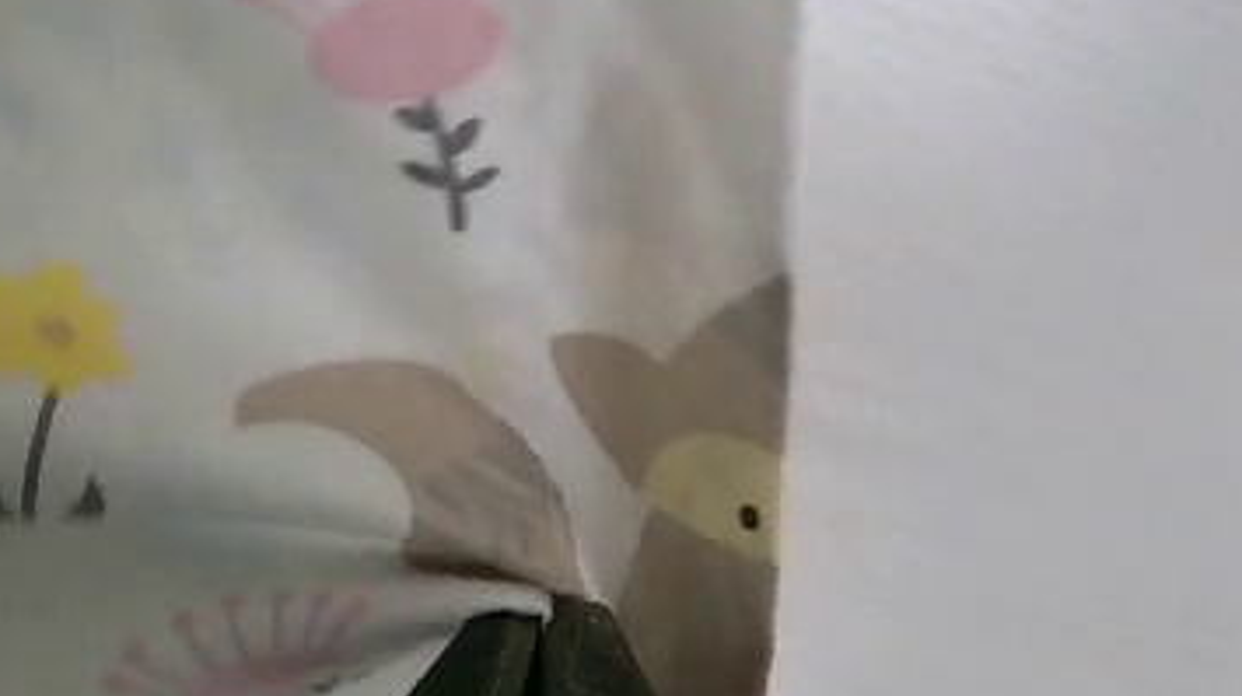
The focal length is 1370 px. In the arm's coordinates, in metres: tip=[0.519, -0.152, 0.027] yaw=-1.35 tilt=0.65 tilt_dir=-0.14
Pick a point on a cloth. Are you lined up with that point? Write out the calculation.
Cloth: at (131, 113)
Where the gripper would land, going straight down: (539, 622)
Error right in the image ≈ -0.037 m
Error up in the image ≈ 0.054 m
Image right, in the arm's axes = (cos(yaw), sin(yaw)) = (cos(-1.35), sin(-1.35)) = (0.219, -0.976)
Image up, in the arm's axes = (-sin(yaw), cos(yaw)) = (0.976, 0.219)
Move = error right · image right + error up · image up = -0.037 · (0.219, -0.976) + 0.054 · (0.976, 0.219) = (0.045, 0.048) m
Goal = tip + move = (0.519, -0.152) + (0.045, 0.048) = (0.564, -0.104) m
Distance to move = √(0.045² + 0.048²) = 0.066 m
Lined up (within 0.02 m)? 0.066 ≥ 0.02, so no
